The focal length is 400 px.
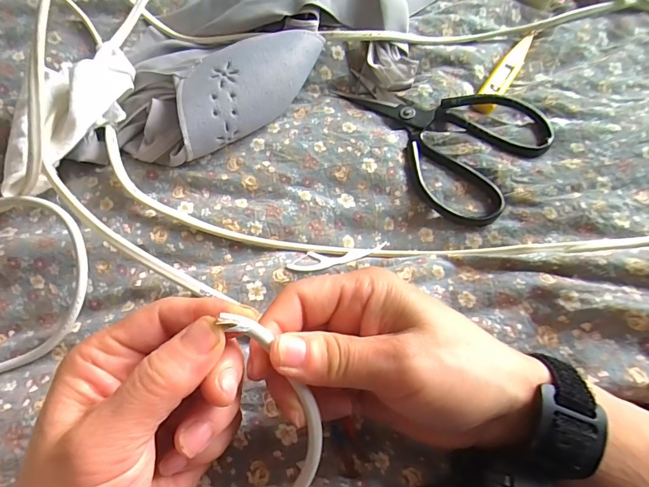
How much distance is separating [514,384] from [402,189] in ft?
0.56

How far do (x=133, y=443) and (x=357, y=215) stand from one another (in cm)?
20.9

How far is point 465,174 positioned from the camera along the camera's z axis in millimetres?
313

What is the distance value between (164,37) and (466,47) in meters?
0.27

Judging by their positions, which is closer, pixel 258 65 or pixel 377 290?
pixel 377 290

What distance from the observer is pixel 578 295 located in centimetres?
24.9

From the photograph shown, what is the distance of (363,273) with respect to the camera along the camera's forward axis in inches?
7.59

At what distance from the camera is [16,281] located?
275 millimetres

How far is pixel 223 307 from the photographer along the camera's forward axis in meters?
0.16

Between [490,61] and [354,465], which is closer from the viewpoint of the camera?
[354,465]

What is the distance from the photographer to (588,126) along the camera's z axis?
31.7cm

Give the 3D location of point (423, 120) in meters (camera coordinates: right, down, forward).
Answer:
(0.082, -0.102, 0.335)

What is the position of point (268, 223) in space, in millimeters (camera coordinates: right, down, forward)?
(-41, -14, 295)

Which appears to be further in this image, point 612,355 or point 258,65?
point 258,65

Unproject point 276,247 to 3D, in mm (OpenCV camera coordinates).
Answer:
(-34, 3, 292)

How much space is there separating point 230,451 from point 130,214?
175mm

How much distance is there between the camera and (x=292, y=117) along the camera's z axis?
13.25 inches

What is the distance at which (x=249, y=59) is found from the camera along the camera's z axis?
0.30 meters

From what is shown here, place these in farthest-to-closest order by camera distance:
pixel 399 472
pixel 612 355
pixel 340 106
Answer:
pixel 340 106, pixel 612 355, pixel 399 472

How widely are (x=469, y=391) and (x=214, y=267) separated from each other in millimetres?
183

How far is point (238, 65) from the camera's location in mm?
303

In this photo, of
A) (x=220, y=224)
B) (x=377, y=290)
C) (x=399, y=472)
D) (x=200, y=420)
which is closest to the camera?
(x=200, y=420)

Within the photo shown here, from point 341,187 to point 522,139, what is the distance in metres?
0.15
